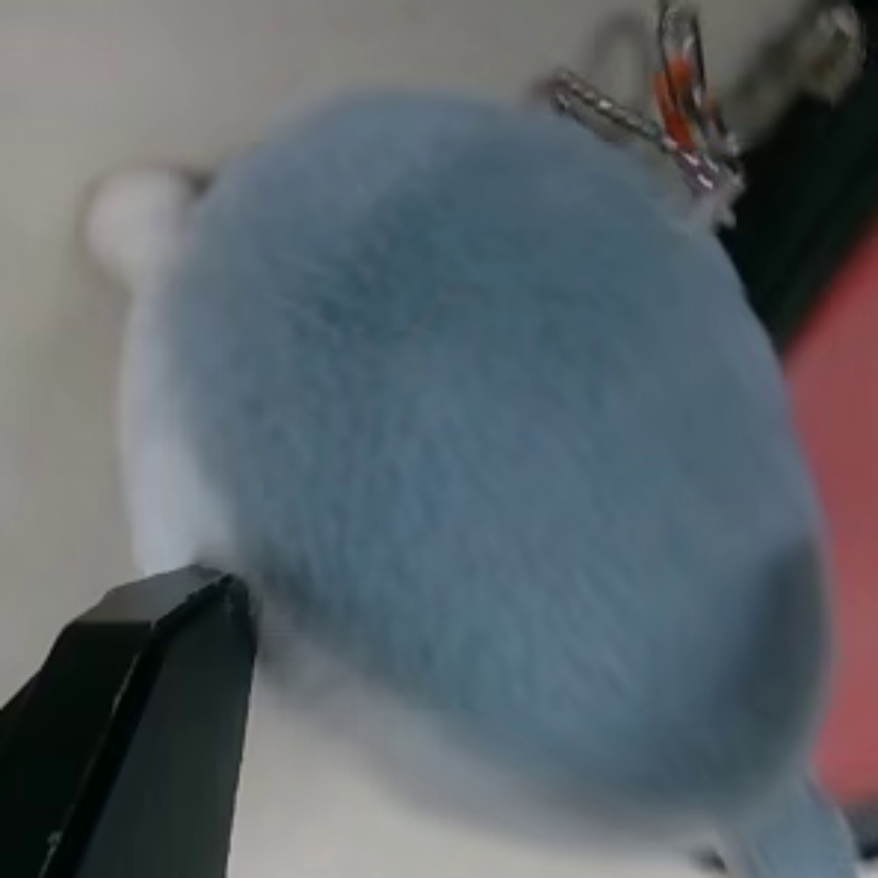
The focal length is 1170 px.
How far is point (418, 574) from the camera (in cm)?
9.3
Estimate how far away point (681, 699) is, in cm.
9.3
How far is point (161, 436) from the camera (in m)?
0.097
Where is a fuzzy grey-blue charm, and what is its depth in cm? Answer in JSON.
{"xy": [483, 504], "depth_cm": 9.3}
